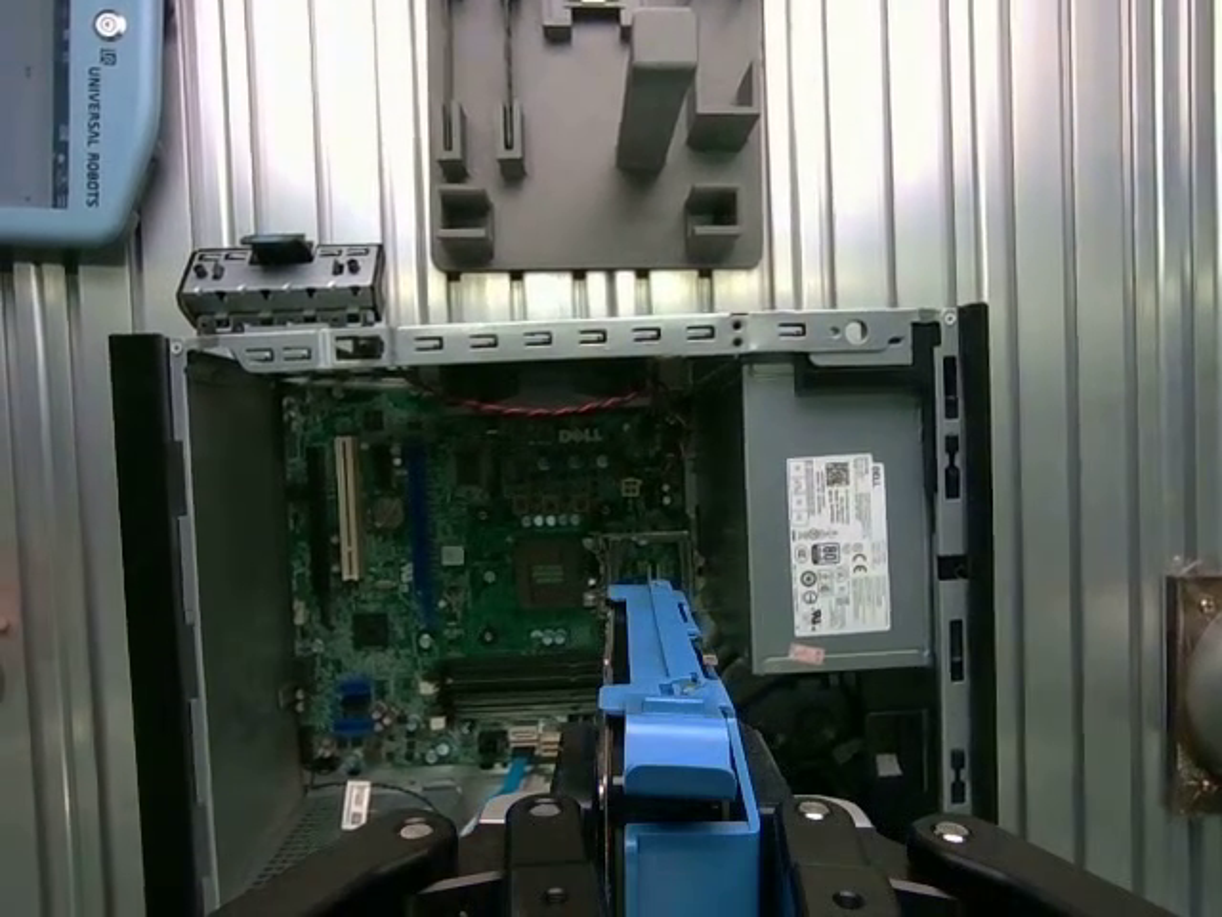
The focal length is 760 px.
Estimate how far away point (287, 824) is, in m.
0.434
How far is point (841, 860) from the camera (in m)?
0.099
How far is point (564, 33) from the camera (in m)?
0.460
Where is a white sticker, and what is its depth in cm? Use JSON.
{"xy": [837, 491], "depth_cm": 32.5}
